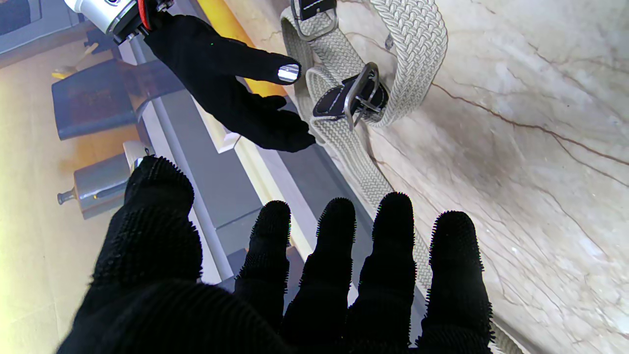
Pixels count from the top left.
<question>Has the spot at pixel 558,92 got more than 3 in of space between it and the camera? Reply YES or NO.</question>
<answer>YES</answer>
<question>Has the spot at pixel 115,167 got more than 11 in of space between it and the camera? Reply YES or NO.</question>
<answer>YES</answer>
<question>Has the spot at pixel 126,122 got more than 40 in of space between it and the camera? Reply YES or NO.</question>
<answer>NO</answer>
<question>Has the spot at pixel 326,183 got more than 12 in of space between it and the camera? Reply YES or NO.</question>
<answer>YES</answer>
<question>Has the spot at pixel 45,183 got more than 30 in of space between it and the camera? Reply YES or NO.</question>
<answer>NO</answer>
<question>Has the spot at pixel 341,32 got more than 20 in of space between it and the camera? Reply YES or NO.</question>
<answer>NO</answer>
